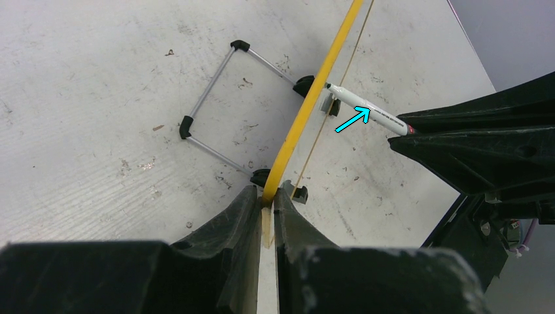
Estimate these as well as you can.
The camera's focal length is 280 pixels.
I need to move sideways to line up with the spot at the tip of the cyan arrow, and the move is 2.7 inches to the right.
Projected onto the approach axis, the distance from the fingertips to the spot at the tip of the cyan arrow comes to 3.0 inches.
